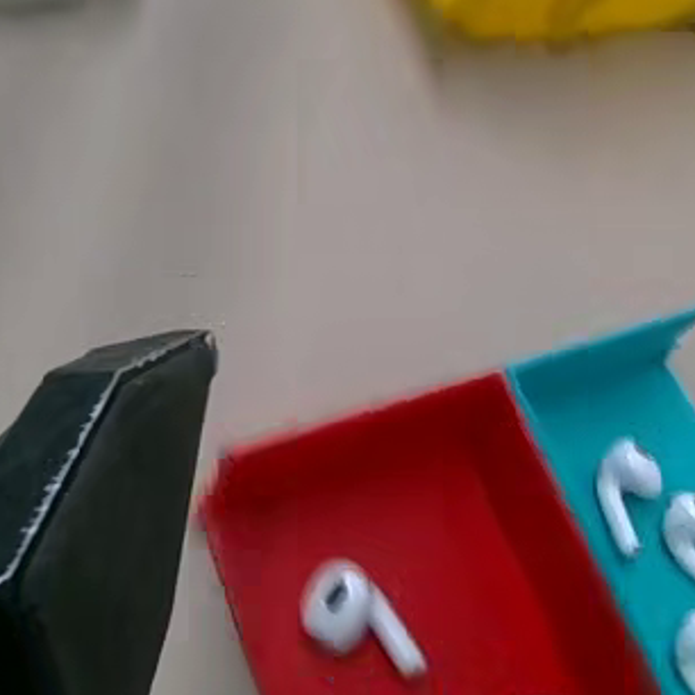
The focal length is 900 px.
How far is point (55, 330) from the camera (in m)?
0.225
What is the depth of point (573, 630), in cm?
21.7
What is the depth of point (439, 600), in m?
0.219
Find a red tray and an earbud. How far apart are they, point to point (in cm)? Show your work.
Red tray: pixel (425, 489), depth ≈ 23.4 cm
Earbud: pixel (344, 607), depth ≈ 20.1 cm
Offset in the image plane ≈ 2.7 cm
Depth offset = 23.4 - 20.1 = 3.3 cm
Distance = sqrt(offset in the image plane^2 + depth offset^2) = sqrt(2.7^2 + 3.3^2) = 4.3 cm
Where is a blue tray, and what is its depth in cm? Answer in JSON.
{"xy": [591, 394], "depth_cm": 26.2}
